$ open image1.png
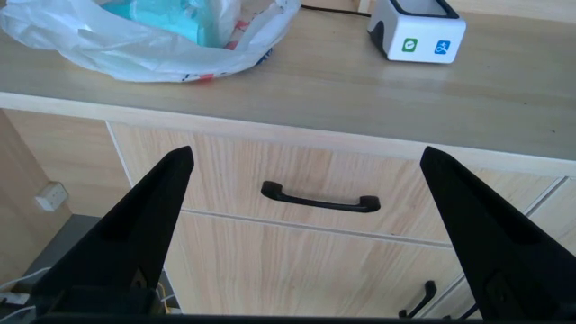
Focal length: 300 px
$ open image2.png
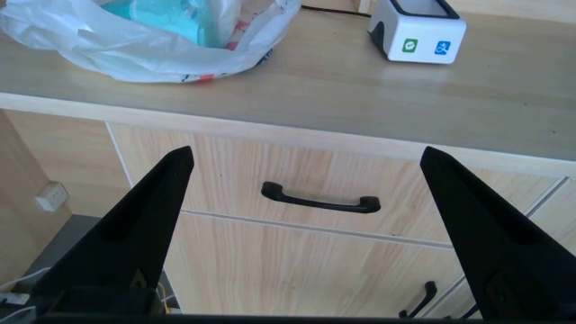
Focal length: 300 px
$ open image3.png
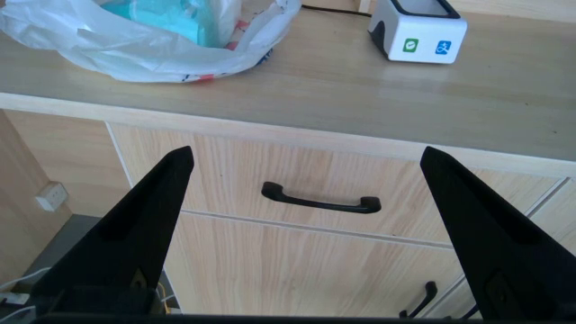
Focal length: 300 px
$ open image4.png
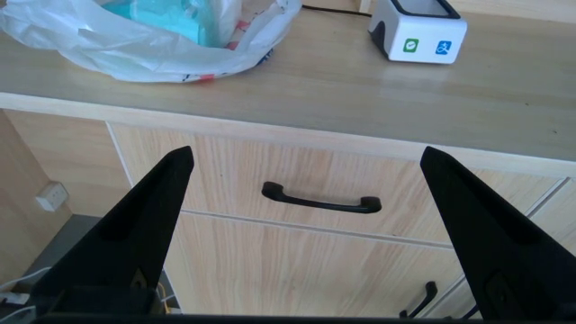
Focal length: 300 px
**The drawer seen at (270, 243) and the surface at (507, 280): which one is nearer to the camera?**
It's the surface at (507, 280).

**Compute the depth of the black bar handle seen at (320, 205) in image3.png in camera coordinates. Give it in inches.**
Looks like 11.8 inches.

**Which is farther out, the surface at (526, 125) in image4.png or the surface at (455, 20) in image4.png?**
The surface at (455, 20) in image4.png lies farther out.

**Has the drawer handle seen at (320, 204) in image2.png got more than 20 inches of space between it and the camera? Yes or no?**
no

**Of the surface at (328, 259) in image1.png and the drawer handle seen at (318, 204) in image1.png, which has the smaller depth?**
I'd say the drawer handle seen at (318, 204) in image1.png.

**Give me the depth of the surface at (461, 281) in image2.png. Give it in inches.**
Depth: 16.0 inches.

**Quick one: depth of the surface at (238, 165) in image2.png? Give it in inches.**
That's 11.4 inches.

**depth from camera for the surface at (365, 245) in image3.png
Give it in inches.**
14.3 inches or so.

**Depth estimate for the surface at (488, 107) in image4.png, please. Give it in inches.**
About 12.6 inches from the camera.

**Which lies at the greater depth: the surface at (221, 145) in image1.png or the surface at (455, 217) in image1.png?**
I'd go with the surface at (221, 145) in image1.png.

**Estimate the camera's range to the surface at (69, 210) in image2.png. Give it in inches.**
It's 48.5 inches away.

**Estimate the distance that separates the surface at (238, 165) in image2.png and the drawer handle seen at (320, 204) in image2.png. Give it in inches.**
Roughly 3.6 inches in a straight line.

